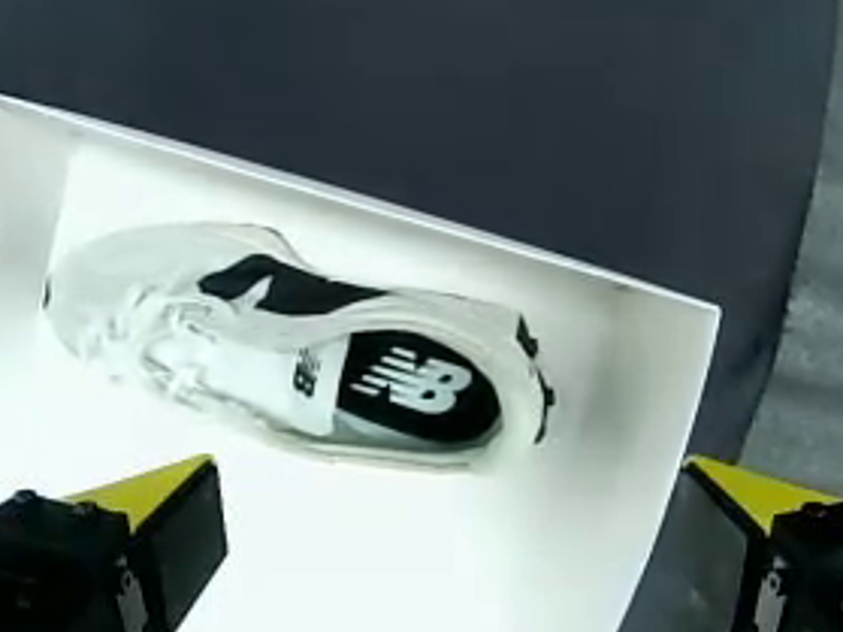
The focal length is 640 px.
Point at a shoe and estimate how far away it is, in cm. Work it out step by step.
Pixel: (200, 309)
Edge pixels: (271, 431), (322, 276)
Apparent size = √((322 − 271)² + (431 − 276)²) = 163 px
Real size ≈ 8.0 cm
Distance = focal length × real size / apparent size = 640 × 8.0 / 163 = 31.4 cm
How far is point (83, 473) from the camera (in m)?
0.365
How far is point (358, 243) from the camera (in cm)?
37.7
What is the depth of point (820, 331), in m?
0.379
